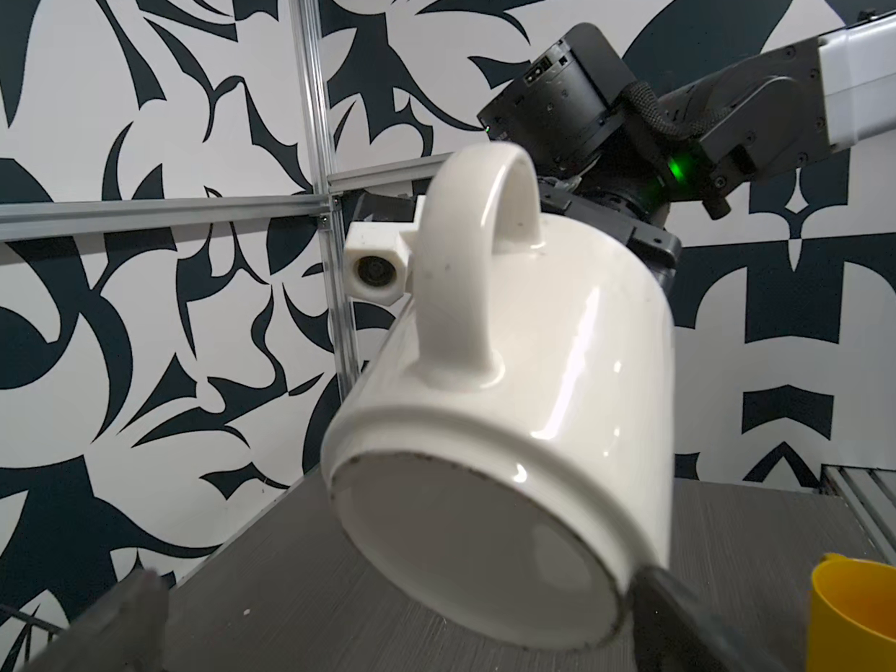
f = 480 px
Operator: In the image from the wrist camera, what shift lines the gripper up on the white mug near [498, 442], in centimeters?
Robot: 2.0 cm to the right and 2.9 cm up
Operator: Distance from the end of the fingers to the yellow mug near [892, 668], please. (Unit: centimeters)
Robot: 42.9 cm
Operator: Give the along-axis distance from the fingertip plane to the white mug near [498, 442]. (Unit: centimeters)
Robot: 0.9 cm
